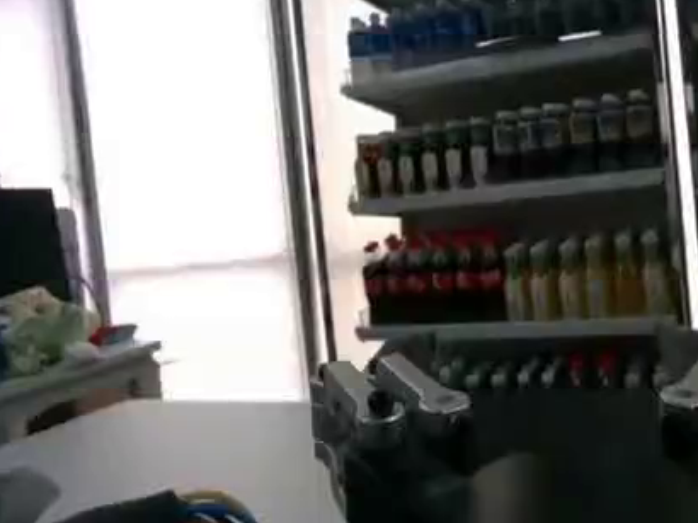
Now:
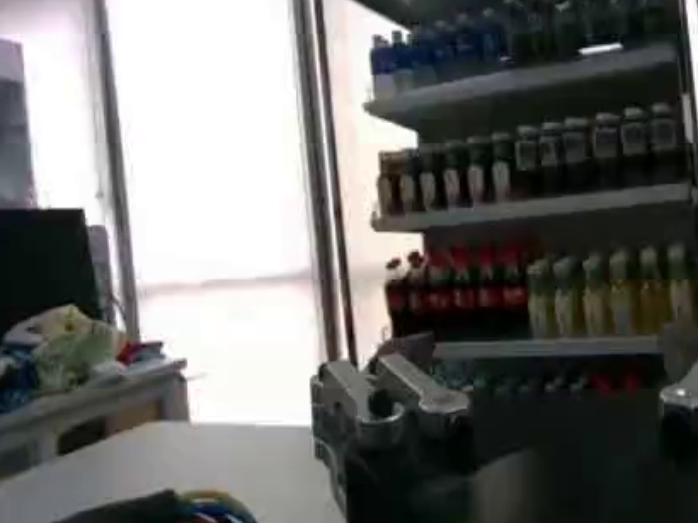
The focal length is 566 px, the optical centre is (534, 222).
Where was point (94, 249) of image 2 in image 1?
[62, 230]
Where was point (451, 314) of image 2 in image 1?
[430, 297]
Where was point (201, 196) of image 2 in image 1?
[174, 179]
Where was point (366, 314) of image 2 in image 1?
[344, 298]
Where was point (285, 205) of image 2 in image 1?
[260, 188]
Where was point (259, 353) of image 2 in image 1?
[235, 337]
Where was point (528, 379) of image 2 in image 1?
[505, 360]
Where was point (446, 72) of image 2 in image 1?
[424, 56]
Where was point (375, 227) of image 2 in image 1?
[352, 210]
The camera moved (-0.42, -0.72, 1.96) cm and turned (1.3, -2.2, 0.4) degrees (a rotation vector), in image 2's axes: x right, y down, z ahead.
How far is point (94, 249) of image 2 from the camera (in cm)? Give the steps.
Same point in image 1: (62, 230)
Lens distortion: too large to triangulate
Depth by eye ≈ 281.7 cm
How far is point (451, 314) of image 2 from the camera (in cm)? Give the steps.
Same point in image 1: (430, 297)
Lens distortion: small
With the camera's turn undone = (430, 297) rotated by (-1.3, 2.2, -0.4) degrees = (453, 310)
Parallax in y = 310 - 314 = -4 px, too small to triangulate
Depth by eye ≈ 156.1 cm
